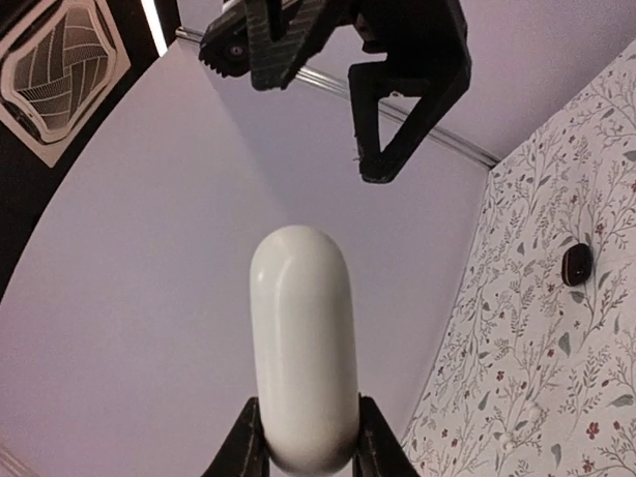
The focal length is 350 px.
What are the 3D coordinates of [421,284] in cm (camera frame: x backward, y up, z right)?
(-73.2, -9.8, 22.1)

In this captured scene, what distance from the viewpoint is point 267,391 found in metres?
0.074

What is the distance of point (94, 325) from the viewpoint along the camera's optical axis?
62.7cm

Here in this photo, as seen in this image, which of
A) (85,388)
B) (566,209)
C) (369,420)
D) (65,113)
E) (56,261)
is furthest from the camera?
(65,113)

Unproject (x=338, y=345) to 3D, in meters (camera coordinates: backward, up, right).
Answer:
(-0.075, -0.023, 0.004)

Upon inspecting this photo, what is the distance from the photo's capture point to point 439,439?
49.5 cm

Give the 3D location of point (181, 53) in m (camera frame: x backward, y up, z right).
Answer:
(-0.840, 0.515, -0.377)

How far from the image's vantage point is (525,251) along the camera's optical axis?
1.679 ft

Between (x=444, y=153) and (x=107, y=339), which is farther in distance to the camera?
(x=444, y=153)

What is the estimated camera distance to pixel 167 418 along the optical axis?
1.964ft

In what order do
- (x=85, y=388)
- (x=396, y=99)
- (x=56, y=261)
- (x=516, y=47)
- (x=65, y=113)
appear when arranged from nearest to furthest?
(x=516, y=47), (x=85, y=388), (x=56, y=261), (x=396, y=99), (x=65, y=113)

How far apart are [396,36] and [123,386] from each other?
742 mm

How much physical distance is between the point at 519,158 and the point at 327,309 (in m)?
0.745

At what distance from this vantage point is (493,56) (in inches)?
22.47

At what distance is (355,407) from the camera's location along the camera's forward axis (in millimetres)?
76

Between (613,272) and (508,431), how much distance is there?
0.230 m

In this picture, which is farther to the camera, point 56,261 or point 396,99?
point 396,99

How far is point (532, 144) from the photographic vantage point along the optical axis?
0.615m

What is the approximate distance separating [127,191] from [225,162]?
235 mm

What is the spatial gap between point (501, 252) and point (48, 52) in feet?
7.240

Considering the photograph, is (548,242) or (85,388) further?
(85,388)

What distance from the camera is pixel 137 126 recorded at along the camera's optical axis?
762 millimetres

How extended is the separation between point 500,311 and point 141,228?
714 millimetres
